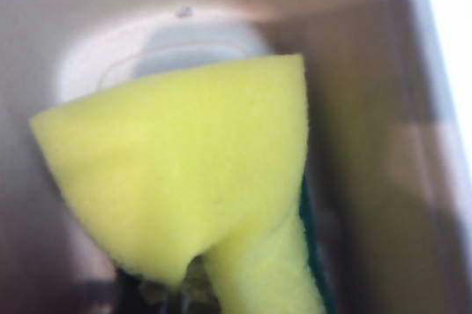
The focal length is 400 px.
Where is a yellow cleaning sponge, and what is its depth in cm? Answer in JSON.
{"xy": [176, 166], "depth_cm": 8.1}
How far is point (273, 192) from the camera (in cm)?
8.8
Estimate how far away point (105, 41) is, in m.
0.12
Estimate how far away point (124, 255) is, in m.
0.09
